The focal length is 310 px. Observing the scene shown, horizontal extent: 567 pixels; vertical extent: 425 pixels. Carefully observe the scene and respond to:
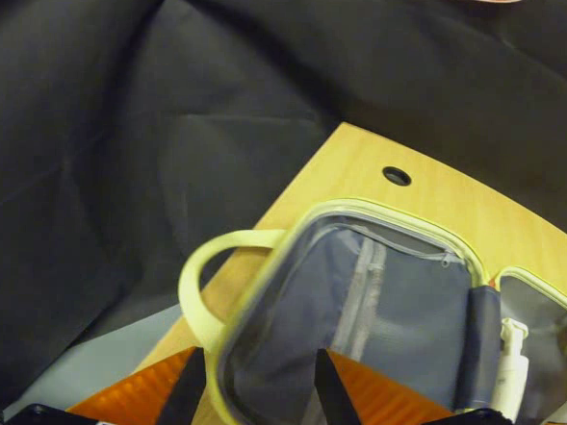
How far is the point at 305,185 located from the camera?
1.531 ft

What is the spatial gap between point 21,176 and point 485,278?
2.314ft

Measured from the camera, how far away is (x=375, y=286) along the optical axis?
0.30 m

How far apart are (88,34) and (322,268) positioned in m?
0.59

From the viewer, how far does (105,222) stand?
660 mm

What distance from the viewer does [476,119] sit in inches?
18.95

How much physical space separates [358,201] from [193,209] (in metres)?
0.60

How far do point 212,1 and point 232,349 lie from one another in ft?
2.14

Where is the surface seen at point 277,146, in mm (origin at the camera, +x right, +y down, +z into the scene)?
(-13, -185, 745)

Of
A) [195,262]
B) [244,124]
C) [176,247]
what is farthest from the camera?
[176,247]

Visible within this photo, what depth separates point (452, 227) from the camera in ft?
1.55

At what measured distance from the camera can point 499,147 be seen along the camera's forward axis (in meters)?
0.50

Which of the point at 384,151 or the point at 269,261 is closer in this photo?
the point at 269,261

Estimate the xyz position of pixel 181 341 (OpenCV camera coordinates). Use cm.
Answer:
(-9.2, 13.3, 24.6)

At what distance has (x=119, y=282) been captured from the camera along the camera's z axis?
82.2cm

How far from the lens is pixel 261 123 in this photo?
701 millimetres

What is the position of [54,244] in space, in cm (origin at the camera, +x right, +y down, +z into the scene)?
(-49.8, 7.2, 53.3)

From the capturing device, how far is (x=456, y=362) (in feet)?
0.75

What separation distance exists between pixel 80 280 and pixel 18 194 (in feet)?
1.19

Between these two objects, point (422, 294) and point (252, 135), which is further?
point (252, 135)

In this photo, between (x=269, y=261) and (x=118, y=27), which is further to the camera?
(x=118, y=27)

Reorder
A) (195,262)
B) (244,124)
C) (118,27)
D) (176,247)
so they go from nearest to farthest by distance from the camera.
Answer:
(195,262)
(118,27)
(244,124)
(176,247)

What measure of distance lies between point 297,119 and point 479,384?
26.35 inches
